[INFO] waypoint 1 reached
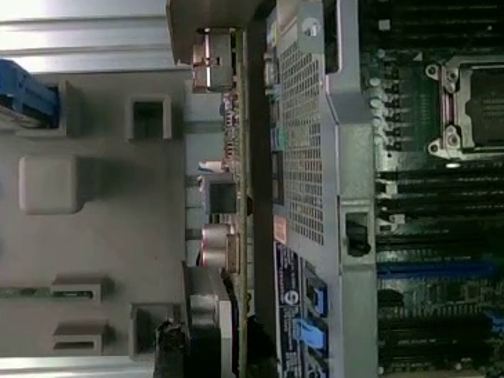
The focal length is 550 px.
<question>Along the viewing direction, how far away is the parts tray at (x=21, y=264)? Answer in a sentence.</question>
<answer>I'd estimate 38.3 centimeters.</answer>
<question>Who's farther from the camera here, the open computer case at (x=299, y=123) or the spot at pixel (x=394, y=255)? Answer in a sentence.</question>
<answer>The spot at pixel (x=394, y=255) is further.</answer>
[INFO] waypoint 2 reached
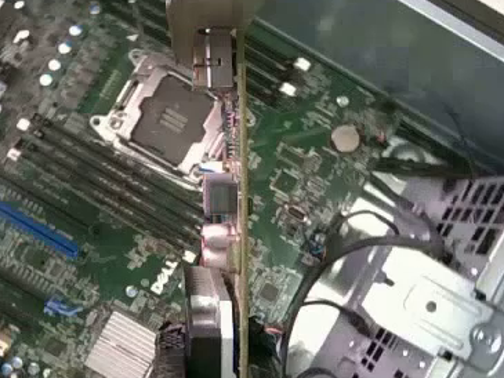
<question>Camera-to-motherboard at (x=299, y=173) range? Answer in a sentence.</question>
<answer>It's 40.0 centimeters away.</answer>
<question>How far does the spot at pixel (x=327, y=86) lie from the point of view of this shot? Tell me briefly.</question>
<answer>40.4 centimeters.</answer>
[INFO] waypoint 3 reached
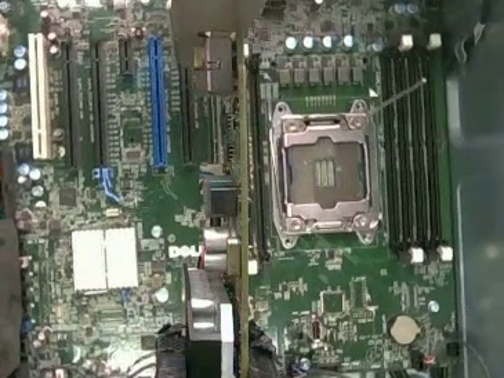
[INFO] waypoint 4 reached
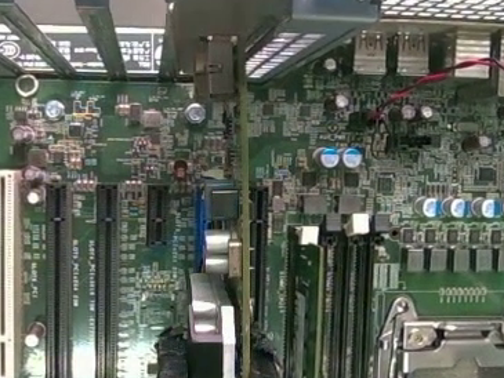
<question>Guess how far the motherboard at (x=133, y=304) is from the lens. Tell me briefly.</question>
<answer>Roughly 22.7 centimeters from the viewpoint.</answer>
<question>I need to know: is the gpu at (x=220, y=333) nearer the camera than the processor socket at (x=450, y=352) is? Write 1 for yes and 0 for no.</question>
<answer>1</answer>
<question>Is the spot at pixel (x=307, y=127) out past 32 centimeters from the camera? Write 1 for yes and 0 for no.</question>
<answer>0</answer>
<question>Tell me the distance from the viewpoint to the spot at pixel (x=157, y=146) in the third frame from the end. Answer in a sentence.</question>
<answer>It's roughly 38.3 centimeters from the lens.</answer>
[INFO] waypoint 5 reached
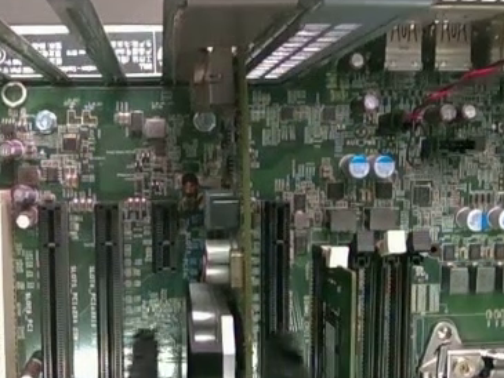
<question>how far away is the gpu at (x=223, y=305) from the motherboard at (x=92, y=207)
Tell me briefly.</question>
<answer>Straight line: 7.5 centimeters.</answer>
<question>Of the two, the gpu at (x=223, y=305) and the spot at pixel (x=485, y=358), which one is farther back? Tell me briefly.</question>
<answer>The spot at pixel (x=485, y=358), I'd say.</answer>
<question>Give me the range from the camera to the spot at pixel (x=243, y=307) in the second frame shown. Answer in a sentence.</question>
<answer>It's roughly 13.6 centimeters from the lens.</answer>
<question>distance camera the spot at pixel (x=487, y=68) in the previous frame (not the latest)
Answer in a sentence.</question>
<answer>The depth is 21.8 centimeters.</answer>
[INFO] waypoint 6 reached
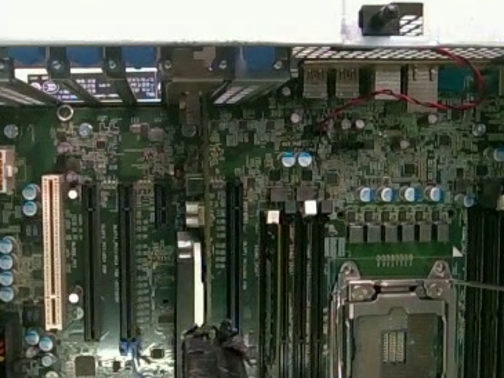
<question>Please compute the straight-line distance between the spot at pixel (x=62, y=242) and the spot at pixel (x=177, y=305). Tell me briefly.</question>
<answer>Approximately 7.4 centimeters.</answer>
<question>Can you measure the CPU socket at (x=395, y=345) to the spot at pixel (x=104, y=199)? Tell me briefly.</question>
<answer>Somewhere around 19.2 centimeters.</answer>
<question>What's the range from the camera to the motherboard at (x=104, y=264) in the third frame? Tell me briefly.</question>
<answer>Depth: 36.8 centimeters.</answer>
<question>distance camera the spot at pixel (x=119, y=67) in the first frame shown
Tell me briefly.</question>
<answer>Roughly 39.5 centimeters.</answer>
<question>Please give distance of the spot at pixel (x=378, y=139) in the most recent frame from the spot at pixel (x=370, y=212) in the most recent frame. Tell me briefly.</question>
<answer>Roughly 4.3 centimeters in a straight line.</answer>
